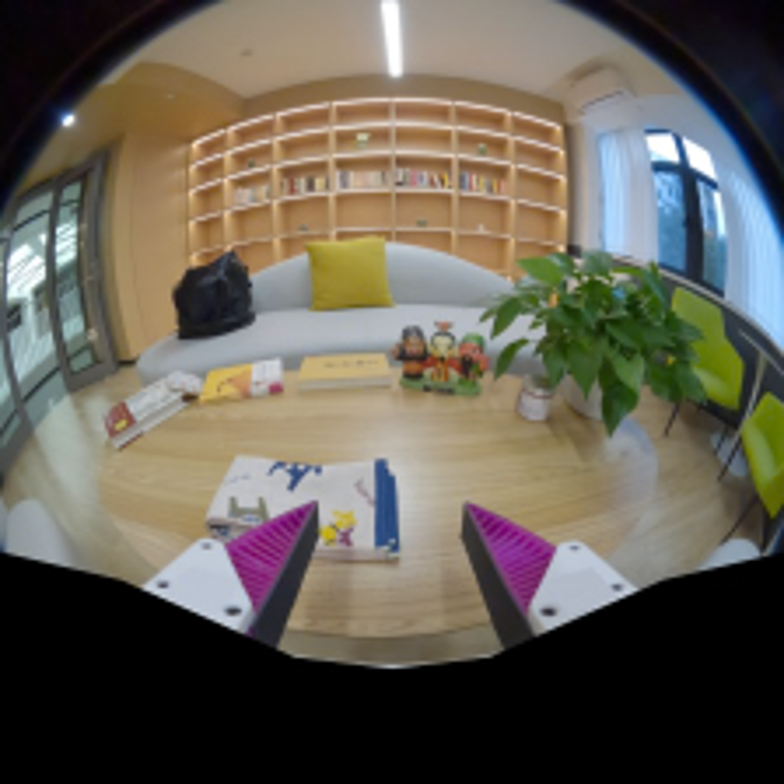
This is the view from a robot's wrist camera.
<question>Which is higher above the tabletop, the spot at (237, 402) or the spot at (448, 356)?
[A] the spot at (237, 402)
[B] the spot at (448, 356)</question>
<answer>B</answer>
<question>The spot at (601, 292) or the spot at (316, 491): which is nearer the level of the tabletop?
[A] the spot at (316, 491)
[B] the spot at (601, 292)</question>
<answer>A</answer>
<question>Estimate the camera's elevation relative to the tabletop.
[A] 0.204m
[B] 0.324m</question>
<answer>B</answer>
